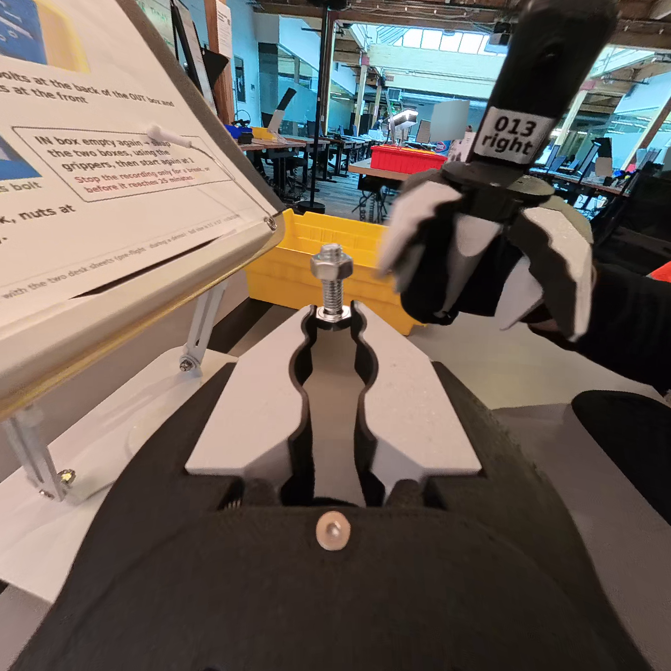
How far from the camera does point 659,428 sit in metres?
0.31

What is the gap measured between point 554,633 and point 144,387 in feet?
1.12

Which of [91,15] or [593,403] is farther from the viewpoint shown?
[593,403]

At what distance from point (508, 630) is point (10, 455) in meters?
0.35

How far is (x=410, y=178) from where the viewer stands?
0.18 metres

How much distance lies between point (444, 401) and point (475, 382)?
33.0 cm

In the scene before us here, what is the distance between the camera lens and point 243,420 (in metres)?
0.07

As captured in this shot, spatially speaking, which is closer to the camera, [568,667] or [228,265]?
[568,667]

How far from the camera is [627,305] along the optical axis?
0.27 meters

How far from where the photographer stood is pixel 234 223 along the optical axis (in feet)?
0.68

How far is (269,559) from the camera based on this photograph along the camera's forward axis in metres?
0.05

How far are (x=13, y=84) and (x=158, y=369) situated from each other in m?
0.24

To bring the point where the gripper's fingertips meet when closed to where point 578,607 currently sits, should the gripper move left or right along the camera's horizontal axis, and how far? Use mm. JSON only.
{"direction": "right", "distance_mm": 38}

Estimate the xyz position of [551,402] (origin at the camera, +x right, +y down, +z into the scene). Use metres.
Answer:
(0.271, 0.084, 0.353)

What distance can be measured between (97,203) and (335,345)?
0.956 ft

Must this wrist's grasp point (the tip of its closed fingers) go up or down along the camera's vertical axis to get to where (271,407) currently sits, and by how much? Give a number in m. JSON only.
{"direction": "down", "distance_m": 0.035}

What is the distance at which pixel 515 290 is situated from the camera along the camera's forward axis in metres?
0.16

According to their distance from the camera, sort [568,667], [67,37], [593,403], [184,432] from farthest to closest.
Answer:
[593,403], [67,37], [184,432], [568,667]

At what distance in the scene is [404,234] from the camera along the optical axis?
0.13 m

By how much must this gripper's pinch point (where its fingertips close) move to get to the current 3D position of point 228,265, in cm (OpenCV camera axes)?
(-7.0, -3.1, 3.3)

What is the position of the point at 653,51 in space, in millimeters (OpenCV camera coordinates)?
(5202, -4658, 4612)

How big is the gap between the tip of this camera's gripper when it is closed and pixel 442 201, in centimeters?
8.5

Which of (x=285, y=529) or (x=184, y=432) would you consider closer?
(x=285, y=529)

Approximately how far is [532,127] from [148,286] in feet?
0.80

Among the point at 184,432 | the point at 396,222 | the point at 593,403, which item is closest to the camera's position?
the point at 184,432

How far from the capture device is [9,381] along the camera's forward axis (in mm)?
86

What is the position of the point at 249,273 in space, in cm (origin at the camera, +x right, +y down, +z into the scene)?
(-13.2, -9.6, 43.2)
